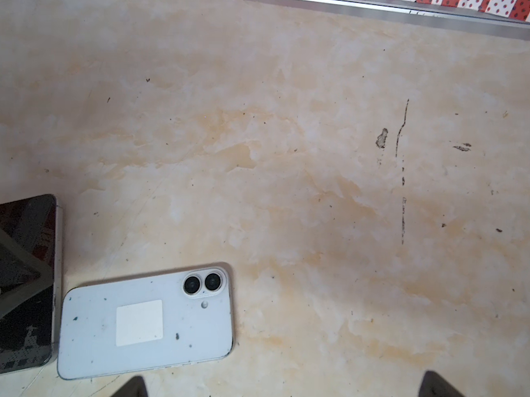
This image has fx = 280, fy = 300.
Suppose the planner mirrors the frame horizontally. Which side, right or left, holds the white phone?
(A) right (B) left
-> (A) right
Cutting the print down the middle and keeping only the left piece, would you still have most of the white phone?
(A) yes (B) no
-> (A) yes
